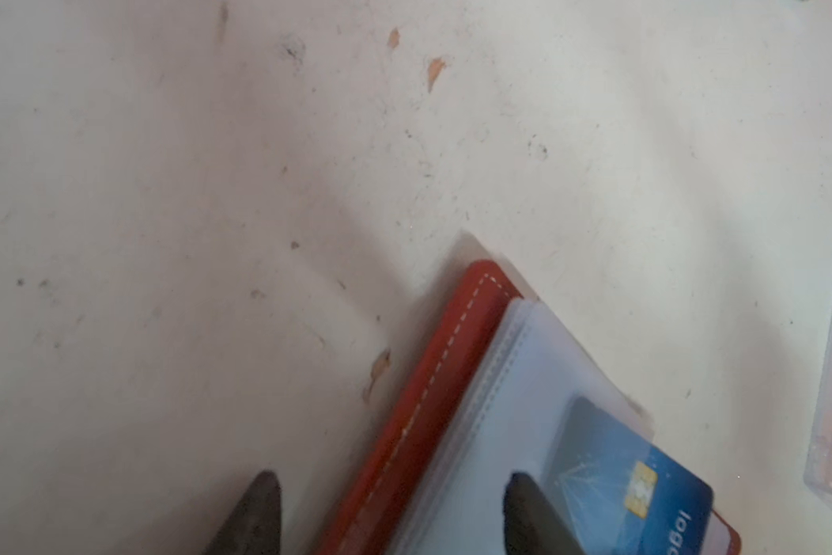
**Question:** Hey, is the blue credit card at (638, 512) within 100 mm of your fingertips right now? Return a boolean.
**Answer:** True

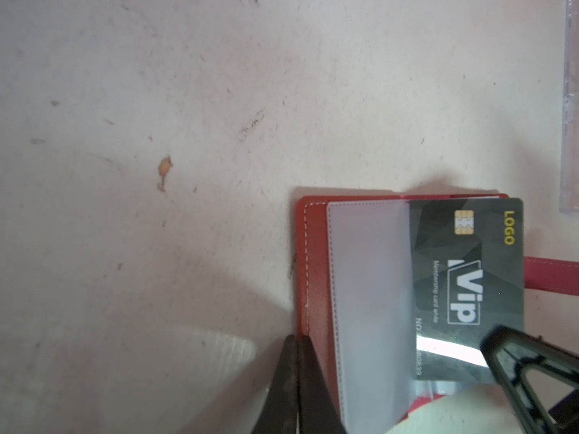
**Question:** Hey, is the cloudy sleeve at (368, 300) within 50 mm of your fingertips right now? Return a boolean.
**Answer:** True

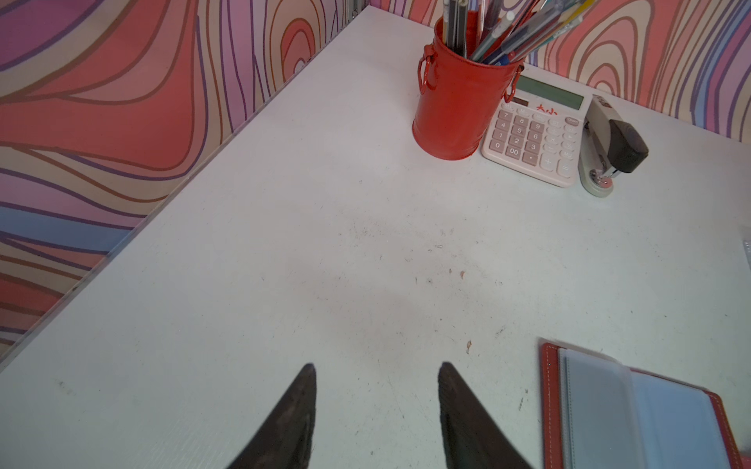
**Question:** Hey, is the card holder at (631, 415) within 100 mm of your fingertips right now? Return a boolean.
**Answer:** False

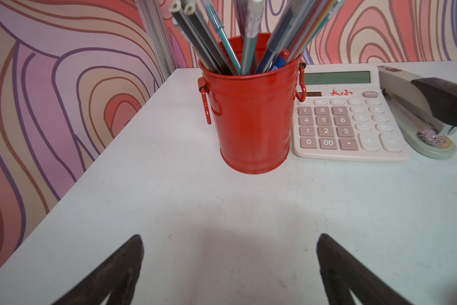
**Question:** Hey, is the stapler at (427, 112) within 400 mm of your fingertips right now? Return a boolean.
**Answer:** True

